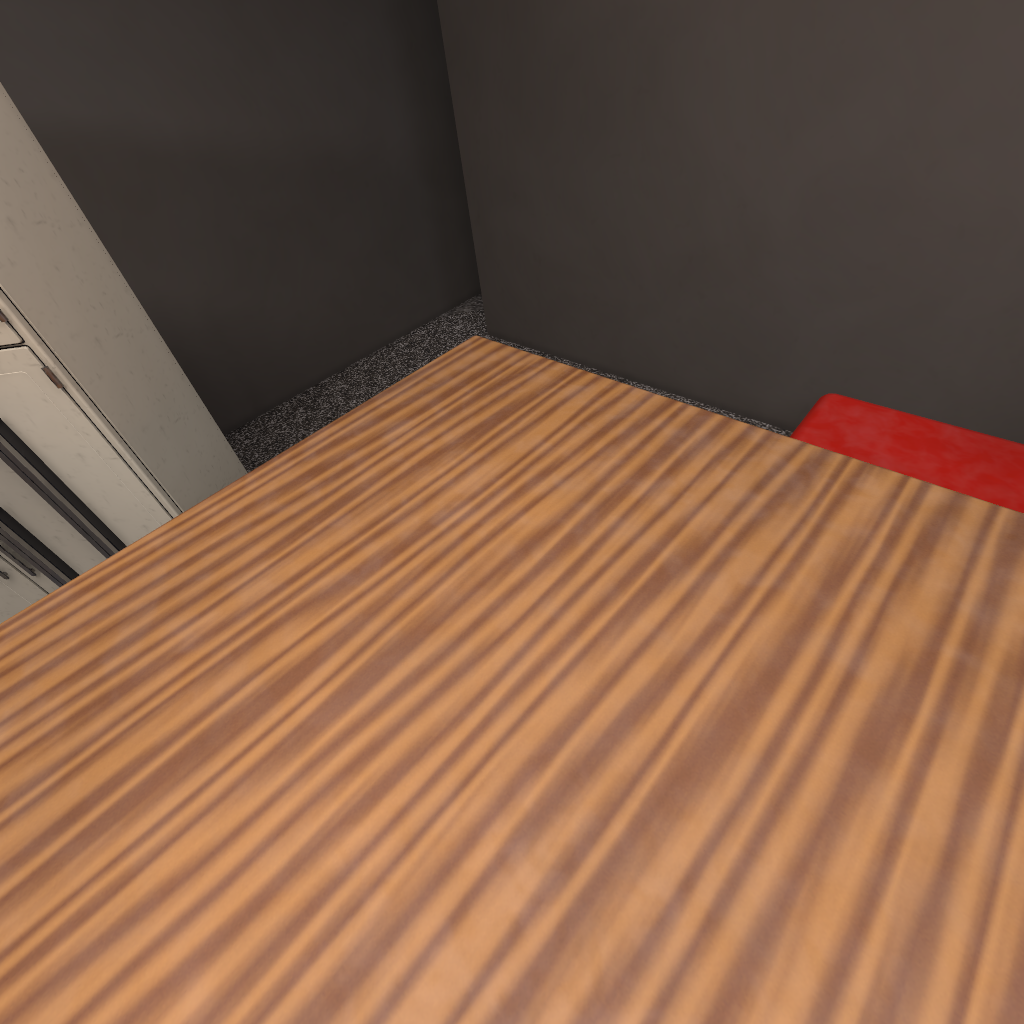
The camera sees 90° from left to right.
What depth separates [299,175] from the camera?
2024 millimetres

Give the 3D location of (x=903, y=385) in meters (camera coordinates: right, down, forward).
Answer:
(1.157, -0.374, 1.510)

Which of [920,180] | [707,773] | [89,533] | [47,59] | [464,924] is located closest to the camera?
[464,924]

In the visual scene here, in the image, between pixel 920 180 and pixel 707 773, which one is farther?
pixel 920 180

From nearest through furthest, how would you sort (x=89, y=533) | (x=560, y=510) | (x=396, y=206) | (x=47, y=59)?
(x=560, y=510), (x=89, y=533), (x=47, y=59), (x=396, y=206)

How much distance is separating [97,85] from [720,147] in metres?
1.84

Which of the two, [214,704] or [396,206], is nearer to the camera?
[214,704]

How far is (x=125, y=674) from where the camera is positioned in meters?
0.55

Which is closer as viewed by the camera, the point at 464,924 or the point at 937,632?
the point at 464,924

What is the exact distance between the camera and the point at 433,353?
8.335ft

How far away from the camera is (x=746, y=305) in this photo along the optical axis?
5.491ft

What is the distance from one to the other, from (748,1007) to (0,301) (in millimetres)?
1053

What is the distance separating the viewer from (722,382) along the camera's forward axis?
189.6cm

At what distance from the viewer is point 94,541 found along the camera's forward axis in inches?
36.50

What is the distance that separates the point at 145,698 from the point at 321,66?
2.36 meters

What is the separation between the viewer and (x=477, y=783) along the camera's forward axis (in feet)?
1.42

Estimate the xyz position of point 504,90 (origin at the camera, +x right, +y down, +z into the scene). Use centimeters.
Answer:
(-2.6, -147.5, 178.8)

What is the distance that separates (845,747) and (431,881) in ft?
1.14

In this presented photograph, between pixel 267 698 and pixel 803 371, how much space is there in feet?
5.89

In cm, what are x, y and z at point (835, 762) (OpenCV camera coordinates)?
(26.2, 20.3, 41.4)

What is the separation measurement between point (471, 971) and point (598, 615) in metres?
0.30

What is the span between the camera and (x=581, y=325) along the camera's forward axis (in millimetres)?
2178

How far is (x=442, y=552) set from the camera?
0.62m
